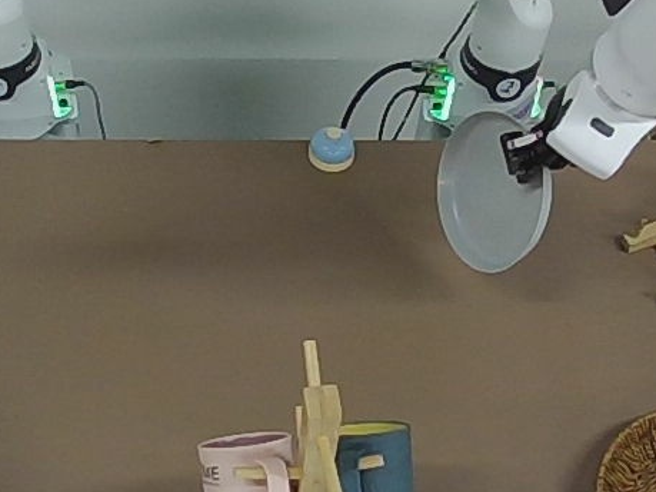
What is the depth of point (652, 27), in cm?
68.6
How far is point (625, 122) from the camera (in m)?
0.768
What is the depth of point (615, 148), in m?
0.774
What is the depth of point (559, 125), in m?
0.779
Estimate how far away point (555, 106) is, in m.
0.842
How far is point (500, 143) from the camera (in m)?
0.895
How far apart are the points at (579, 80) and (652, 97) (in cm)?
7.4
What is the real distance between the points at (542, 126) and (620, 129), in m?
0.100
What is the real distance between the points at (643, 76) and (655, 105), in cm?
4.2
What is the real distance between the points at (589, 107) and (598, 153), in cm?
4.1
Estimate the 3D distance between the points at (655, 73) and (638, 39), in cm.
3.1
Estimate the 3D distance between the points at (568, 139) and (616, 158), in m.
0.046
